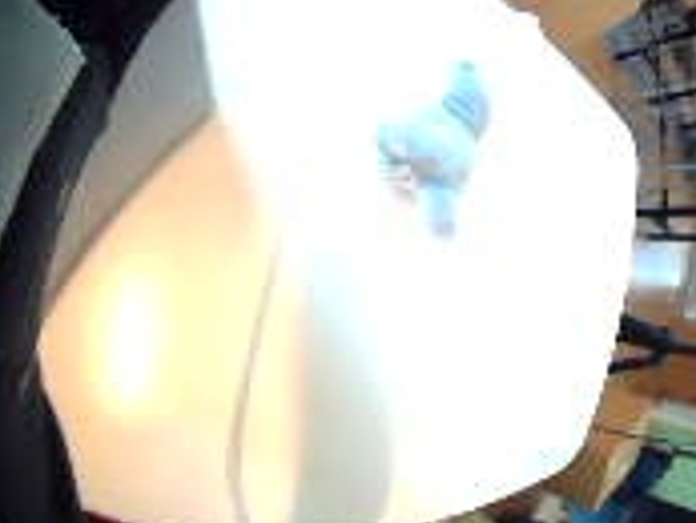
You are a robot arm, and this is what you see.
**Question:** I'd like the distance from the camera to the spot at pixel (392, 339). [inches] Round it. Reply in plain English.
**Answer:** The spot at pixel (392, 339) is at a depth of 11 in.

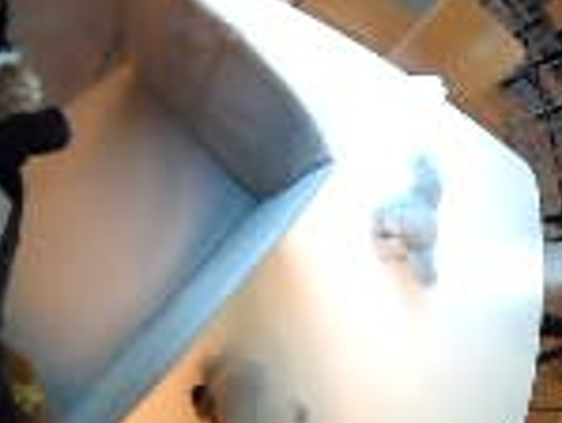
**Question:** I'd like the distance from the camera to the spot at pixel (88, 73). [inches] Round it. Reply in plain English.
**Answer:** The spot at pixel (88, 73) is at a depth of 9 in.

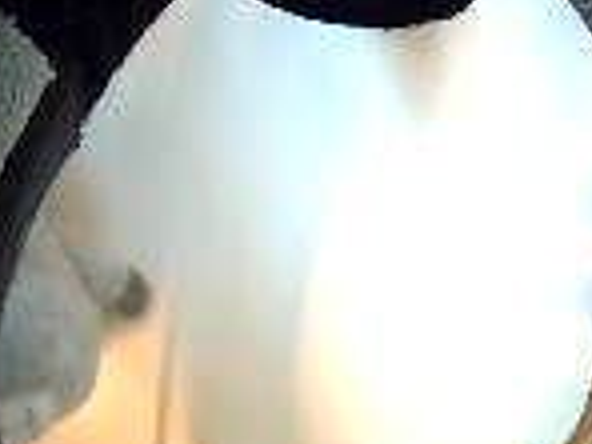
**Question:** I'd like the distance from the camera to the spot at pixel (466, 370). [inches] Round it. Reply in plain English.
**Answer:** The spot at pixel (466, 370) is at a depth of 7 in.

